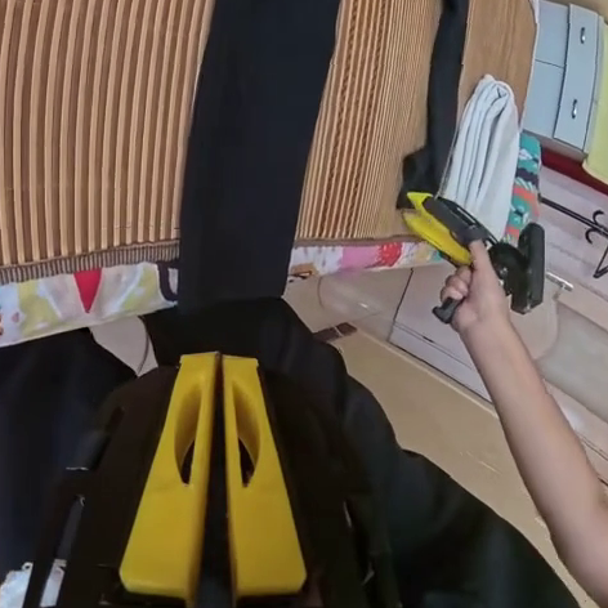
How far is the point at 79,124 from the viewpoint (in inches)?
9.19

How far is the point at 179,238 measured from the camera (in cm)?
35.1

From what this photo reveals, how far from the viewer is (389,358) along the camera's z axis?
8.932ft

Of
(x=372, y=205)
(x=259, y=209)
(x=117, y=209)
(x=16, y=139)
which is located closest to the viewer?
(x=16, y=139)

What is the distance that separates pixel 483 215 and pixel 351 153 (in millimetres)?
580

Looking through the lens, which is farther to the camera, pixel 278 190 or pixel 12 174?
pixel 278 190

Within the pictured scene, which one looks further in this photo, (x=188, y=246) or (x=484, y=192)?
(x=484, y=192)

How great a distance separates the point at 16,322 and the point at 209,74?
292 mm

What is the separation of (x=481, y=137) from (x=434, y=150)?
24.4cm

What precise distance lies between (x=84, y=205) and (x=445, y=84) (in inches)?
26.77

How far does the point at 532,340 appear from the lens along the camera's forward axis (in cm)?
290.2

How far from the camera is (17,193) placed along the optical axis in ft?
0.702

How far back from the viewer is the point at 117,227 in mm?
296

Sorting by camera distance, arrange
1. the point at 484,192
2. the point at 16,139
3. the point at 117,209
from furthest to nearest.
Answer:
the point at 484,192, the point at 117,209, the point at 16,139

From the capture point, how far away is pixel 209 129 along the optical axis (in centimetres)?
32.3

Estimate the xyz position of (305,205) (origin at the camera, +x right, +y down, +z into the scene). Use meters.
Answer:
(0.005, -0.129, 0.475)

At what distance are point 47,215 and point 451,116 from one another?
0.731 meters

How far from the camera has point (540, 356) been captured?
286.5 centimetres

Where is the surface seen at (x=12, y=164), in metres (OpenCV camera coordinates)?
(-0.206, -0.116, 0.203)

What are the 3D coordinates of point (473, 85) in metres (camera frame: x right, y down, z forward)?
(0.429, -0.533, 0.773)

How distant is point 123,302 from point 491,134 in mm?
895

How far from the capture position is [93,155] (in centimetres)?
25.3

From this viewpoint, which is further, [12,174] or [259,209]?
[259,209]
